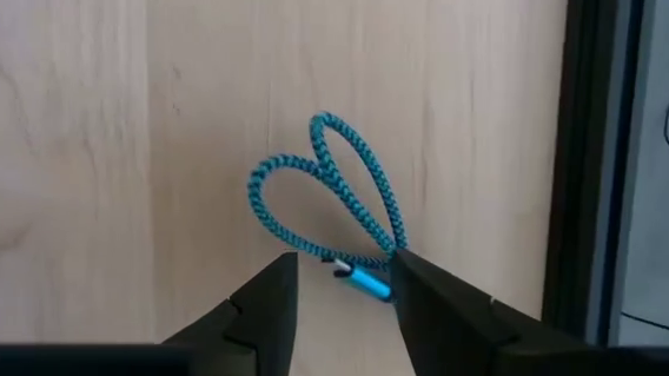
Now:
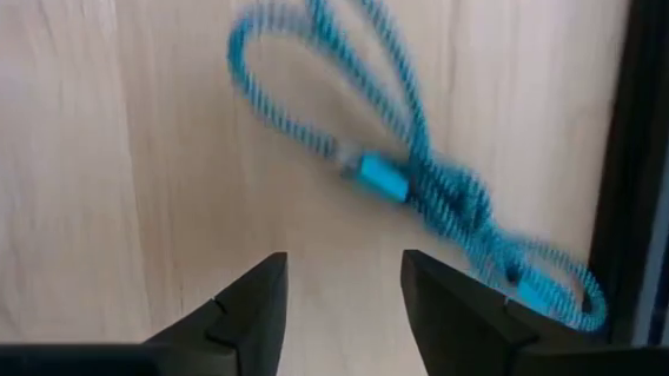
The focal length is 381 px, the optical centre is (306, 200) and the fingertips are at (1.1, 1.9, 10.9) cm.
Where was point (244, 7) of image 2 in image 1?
[256, 147]
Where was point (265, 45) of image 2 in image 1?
[278, 182]
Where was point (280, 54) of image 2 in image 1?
[290, 188]
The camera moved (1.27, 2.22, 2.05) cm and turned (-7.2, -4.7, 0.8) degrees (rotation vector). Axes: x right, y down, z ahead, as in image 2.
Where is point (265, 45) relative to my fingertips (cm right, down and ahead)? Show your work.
In image 1: (278, 182)
Lens distortion: small
Without the rotation = (278, 182) rotated by (7.2, 4.7, -0.8) degrees = (309, 134)
Disparity in y = 134 − 45 = 89 px
Pixels from centre = 134 − 200 = -66 px
Depth = (focal length × move down − pixels from centre × move ahead) / disparity = (381 × 2.22 − (-66) × 2.05) / 89 = (845.82 − (-135.3)) / 89 = 981.12 / 89 = 11.0 cm
Right of the camera = (x − centre x) × depth / focal length = (265 − 306) × 11.0 / 381 = -1.2 cm
Down from the camera = (y − centre y) × depth / focal length = (45 − 200) × 11.0 / 381 = -4.5 cm
From the fingertips = (right, down, depth) − fingertips = (-1.2, -4.5, 11.0) − (1.1, 1.9, 10.9) = (-2.3, -6.4, 0.1) cm
If I closed now, would that point be between the fingertips? no
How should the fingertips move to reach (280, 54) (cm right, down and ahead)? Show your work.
In image 1: (290, 188)
Lens distortion: small
Without the rotation = (290, 188) rotated by (7.2, 4.7, -0.8) degrees = (321, 140)
Disparity in y = 140 − 54 = 86 px
Pixels from centre = 140 − 200 = -60 px
Depth = (focal length × move down − pixels from centre × move ahead) / disparity = (381 × 2.22 − (-60) × 2.05) / 86 = (845.82 − (-123)) / 86 = 968.82 / 86 = 11.3 cm
Right of the camera = (x − centre x) × depth / focal length = (280 − 306) × 11.3 / 381 = -0.8 cm
Down from the camera = (y − centre y) × depth / focal length = (54 − 200) × 11.3 / 381 = -4.3 cm
From the fingertips = (right, down, depth) − fingertips = (-0.8, -4.3, 11.3) − (1.1, 1.9, 10.9) = (-1.9, -6.2, 0.4) cm
If I closed now, would that point be between the fingertips? no
